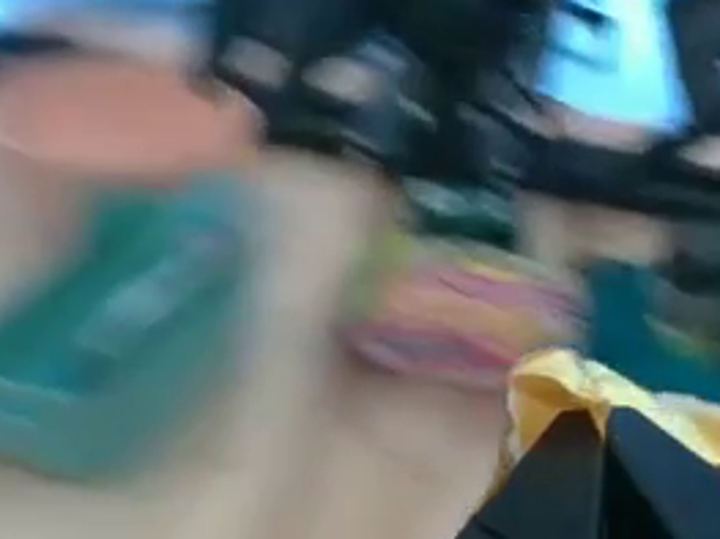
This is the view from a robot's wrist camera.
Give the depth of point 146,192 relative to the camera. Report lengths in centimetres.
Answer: 50.7
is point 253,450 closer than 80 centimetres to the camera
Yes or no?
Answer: Yes
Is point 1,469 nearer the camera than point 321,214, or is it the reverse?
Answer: point 1,469
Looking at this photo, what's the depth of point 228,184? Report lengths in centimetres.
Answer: 51.0
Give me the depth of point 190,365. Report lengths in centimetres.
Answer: 42.5
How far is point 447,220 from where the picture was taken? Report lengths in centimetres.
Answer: 57.6
